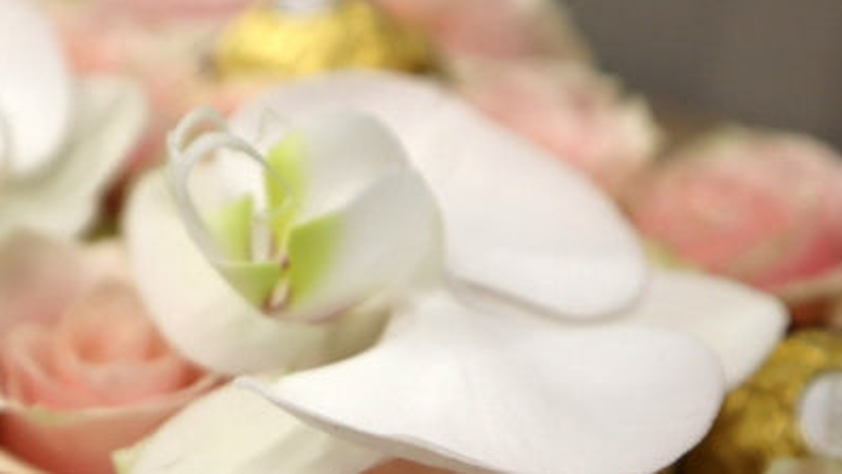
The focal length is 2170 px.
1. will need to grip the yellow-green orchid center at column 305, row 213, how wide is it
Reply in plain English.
To fit around the yellow-green orchid center at column 305, row 213, the fingers should spread 0.029 metres.
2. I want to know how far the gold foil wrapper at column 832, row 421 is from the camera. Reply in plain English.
Relative to the camera, the gold foil wrapper at column 832, row 421 sits at a depth of 0.238 metres.
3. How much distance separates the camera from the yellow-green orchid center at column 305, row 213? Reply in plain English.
The yellow-green orchid center at column 305, row 213 lies at roughly 0.227 metres from the camera.
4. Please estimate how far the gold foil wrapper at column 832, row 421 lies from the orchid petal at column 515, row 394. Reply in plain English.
The distance of the gold foil wrapper at column 832, row 421 from the orchid petal at column 515, row 394 is about 0.046 metres.
